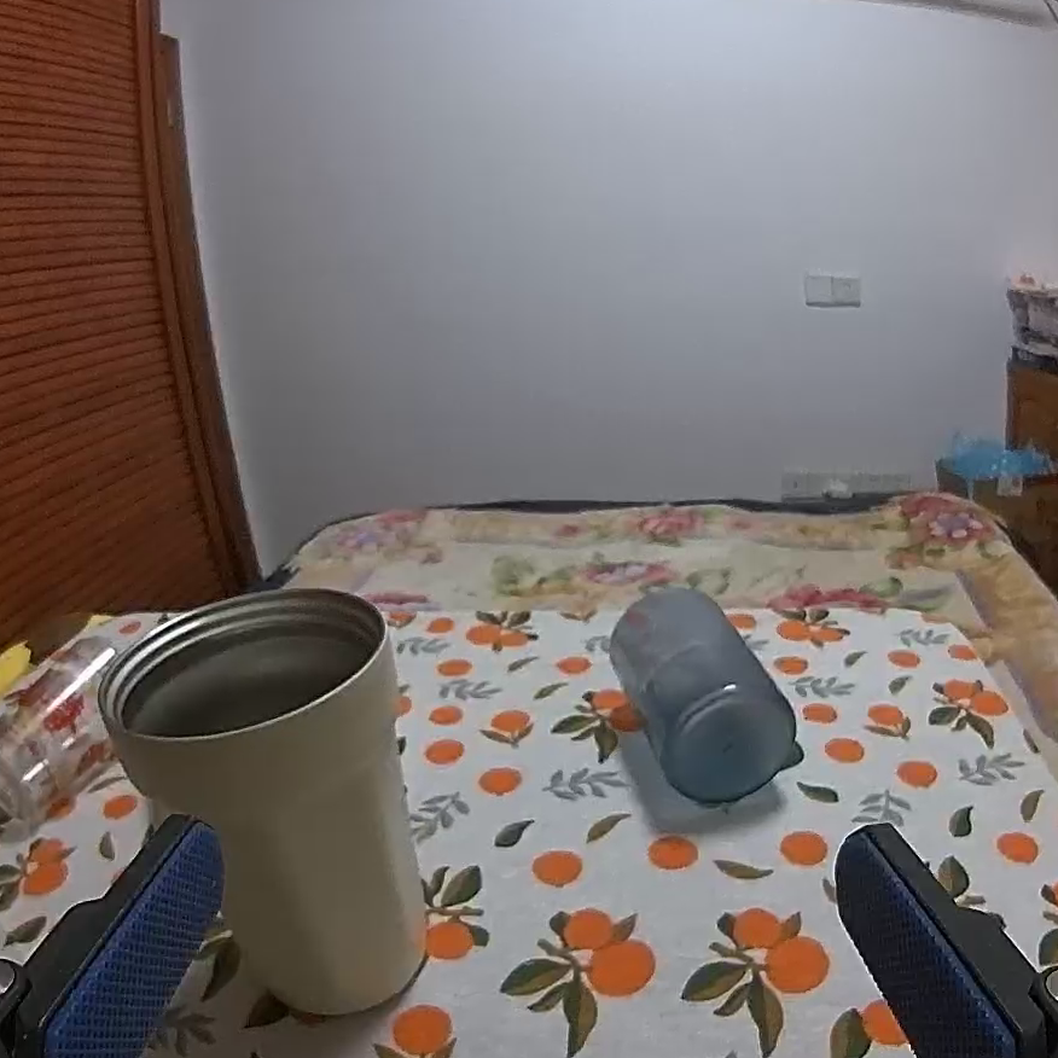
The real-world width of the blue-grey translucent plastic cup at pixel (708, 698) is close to 2.4 inches.
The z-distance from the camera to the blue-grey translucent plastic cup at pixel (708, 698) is 12.0 inches.
